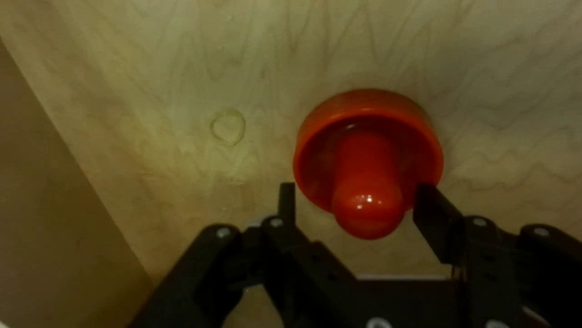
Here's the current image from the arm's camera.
**Question:** What is the true 3D distance from the side wall at <49, 218> to the knob at <369, 214> in cm?
**Answer:** 18.9 centimetres

**Question:** Guess how far the side wall at <49, 218> is from the lens. Report lengths in cm.
**Answer:** 20.0 centimetres

**Question:** I want to know how far the knob at <369, 214> is from the camera. Report lengths in cm.
**Answer:** 13.1 centimetres

**Question:** What is the depth value of the surface at <52, 232> in cm?
**Answer:** 20.2 centimetres

**Question:** Given the surface at <342, 180> and the surface at <67, 261>, return the one farther from the camera.
**Answer:** the surface at <67, 261>

